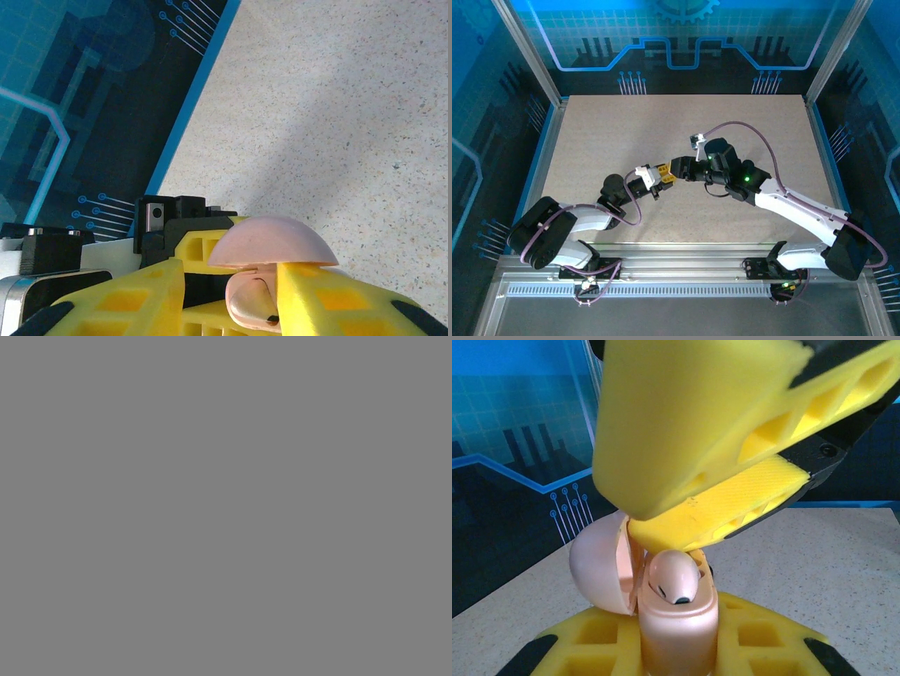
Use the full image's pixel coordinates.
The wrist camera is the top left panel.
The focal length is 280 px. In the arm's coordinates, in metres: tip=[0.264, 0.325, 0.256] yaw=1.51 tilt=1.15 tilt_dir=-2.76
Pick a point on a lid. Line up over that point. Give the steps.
Lid: at (273, 245)
Spot straight below the gripper: (242, 274)
Error right in the image ≈ 0.019 m
Error up in the image ≈ 0.006 m
Image right, in the arm's axes = (cos(yaw), sin(yaw)) = (cos(1.51), sin(1.51)) = (0.061, 0.998)
Image up, in the arm's axes = (-sin(yaw), cos(yaw)) = (-0.998, 0.061)
Move = error right × image right + error up × image up = 0.019 × (0.061, 0.998) + 0.006 × (-0.998, 0.061) = (-0.005, 0.019) m
New position = tip + move = (0.264, 0.325) + (-0.005, 0.019) = (0.259, 0.344) m
Distance to move = √((-0.005)² + 0.019²) = 0.01965 m
Lined up to begin with (within 0.02 m)? 0.01965 < 0.02, so yes
